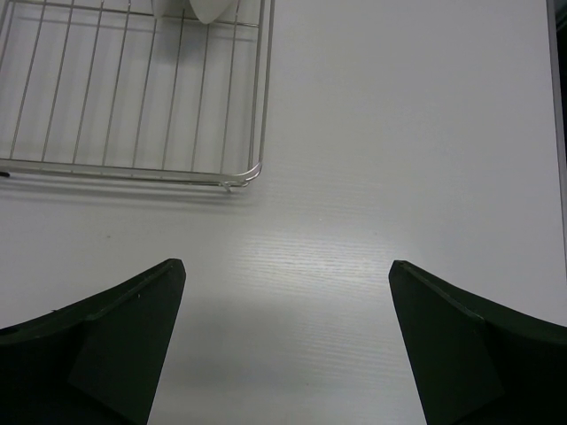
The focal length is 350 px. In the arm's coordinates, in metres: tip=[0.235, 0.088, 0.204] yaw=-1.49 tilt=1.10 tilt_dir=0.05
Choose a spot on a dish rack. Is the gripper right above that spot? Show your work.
Dish rack: pixel (115, 92)
Where the gripper would land: (275, 288)
Error right in the image: about -0.180 m
Error up in the image: about 0.217 m
Image right, in the arm's axes = (cos(yaw), sin(yaw)) = (cos(-1.49), sin(-1.49)) = (0.081, -0.997)
Image up, in the arm's axes = (-sin(yaw), cos(yaw)) = (0.997, 0.081)
Move = error right * image right + error up * image up = -0.180 * (0.081, -0.997) + 0.217 * (0.997, 0.081) = (0.202, 0.197) m
Target = tip + move = (0.235, 0.088) + (0.202, 0.197) = (0.437, 0.285) m
Length of the move = sqrt(0.202^2 + 0.197^2) = 0.282 m
Lined up (within 0.02 m)? 0.282 >= 0.02, so no
